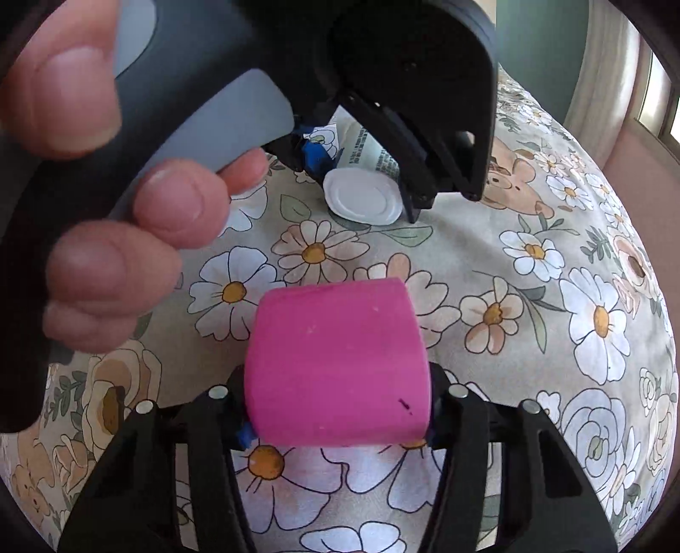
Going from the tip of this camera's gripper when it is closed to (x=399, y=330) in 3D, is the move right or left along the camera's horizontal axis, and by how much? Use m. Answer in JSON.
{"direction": "right", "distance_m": 0.018}

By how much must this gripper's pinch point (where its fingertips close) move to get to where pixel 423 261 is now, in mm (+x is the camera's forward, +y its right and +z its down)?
(3, 44, -46)

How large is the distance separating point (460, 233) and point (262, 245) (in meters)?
0.119

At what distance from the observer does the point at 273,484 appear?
76mm

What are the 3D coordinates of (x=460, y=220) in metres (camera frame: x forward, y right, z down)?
(0.148, 0.077, -0.037)

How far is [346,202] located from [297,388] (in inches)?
3.94

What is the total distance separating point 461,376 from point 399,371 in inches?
1.82

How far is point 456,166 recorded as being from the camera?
7.1 centimetres

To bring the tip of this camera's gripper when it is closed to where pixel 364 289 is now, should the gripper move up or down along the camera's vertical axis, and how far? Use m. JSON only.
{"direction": "up", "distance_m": 0.033}

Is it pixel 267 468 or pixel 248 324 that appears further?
pixel 248 324

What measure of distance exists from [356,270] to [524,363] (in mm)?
97

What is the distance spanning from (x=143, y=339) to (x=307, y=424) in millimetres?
119

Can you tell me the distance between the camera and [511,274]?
0.401ft

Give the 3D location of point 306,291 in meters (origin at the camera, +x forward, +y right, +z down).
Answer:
(0.094, -0.011, 0.005)

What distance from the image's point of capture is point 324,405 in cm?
6.8

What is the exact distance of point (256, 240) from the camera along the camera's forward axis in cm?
15.4

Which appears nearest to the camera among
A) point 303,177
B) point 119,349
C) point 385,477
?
point 385,477

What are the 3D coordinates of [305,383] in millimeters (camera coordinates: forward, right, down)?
(70, -9, 30)

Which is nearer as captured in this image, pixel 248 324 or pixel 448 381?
pixel 448 381

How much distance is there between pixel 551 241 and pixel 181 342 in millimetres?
239

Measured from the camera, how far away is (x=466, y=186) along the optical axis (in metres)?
0.077

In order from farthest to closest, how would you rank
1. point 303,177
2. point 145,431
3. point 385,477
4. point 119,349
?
1. point 303,177
2. point 119,349
3. point 385,477
4. point 145,431

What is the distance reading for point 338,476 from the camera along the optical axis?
7.8 cm

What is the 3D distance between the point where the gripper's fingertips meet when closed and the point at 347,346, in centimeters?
5.7

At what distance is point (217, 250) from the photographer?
15.3 cm

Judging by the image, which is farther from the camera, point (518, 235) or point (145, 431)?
point (518, 235)

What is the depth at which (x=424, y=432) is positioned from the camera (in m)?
0.068
